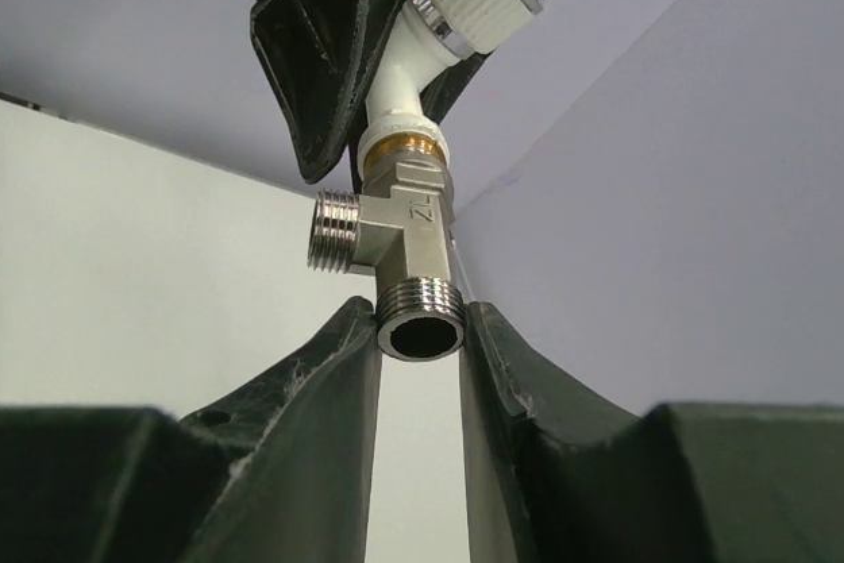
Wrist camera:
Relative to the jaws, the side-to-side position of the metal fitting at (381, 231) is 0.01 metres left.
